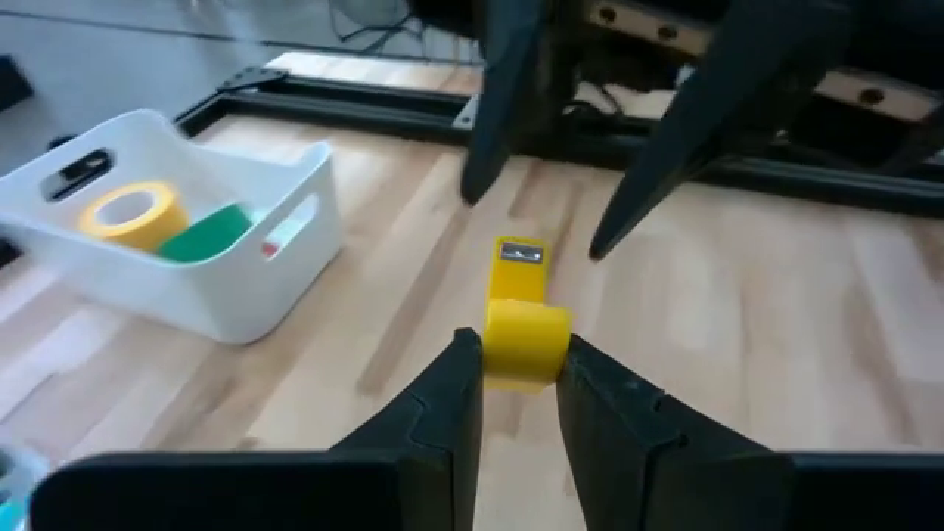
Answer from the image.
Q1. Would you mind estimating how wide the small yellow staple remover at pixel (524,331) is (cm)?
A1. 1.8 cm.

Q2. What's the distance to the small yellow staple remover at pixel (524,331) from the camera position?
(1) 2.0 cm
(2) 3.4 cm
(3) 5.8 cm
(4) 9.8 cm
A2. (4) 9.8 cm

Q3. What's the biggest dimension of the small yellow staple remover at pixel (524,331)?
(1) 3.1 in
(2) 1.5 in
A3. (2) 1.5 in

